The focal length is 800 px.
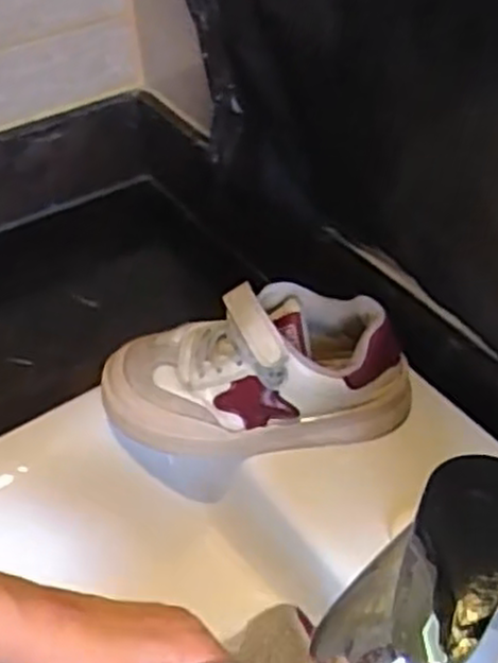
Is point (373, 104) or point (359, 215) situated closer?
point (373, 104)

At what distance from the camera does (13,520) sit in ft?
1.752

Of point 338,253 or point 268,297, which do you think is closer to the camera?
point 268,297

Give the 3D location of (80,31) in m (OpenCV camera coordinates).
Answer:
(-0.167, -0.296, 0.805)

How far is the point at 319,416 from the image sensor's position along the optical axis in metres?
0.483

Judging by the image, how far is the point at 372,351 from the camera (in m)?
0.464

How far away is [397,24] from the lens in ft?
1.345

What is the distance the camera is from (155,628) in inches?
13.90

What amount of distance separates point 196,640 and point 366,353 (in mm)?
191

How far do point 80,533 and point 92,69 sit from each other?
1.638 ft

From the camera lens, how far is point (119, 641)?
34.3 cm

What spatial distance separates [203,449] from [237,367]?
0.060 m

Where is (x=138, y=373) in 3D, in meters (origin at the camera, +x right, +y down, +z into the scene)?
(-0.070, 0.027, 0.502)

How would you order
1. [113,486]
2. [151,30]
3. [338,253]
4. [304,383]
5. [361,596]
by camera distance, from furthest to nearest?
[151,30]
[338,253]
[113,486]
[304,383]
[361,596]

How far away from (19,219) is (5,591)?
596 millimetres

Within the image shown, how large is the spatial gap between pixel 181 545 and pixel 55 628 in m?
0.218

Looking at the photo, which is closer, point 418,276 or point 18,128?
point 418,276

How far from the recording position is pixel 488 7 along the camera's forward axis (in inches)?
14.03

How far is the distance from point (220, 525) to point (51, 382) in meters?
0.239

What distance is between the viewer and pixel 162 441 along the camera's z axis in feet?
1.615

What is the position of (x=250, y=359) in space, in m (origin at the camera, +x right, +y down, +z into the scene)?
(0.001, 0.017, 0.469)

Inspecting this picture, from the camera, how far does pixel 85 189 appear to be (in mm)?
887

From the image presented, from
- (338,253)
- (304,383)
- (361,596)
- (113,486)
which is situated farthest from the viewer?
(338,253)
